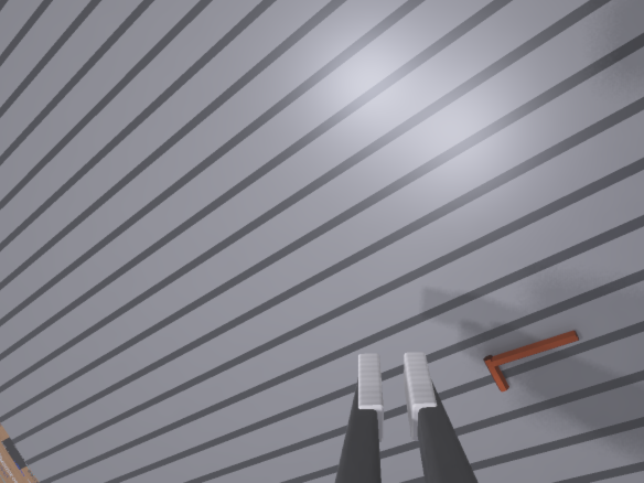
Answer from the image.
What is the forward (approach-axis) distance from the jaw tips to the hex key in millimeters?
-> 29 mm.
sideways move needed to align with the hex key?
(A) 58 mm right
(B) 58 mm left
-> A
I need the approach-axis distance from the fingertips to the spot at 176,248.
(A) 339 mm
(B) 101 mm
(C) 226 mm
(D) 151 mm
-> B
Lateral offset, tool tip to the spot at 176,248?
(A) 108 mm right
(B) 108 mm left
-> B
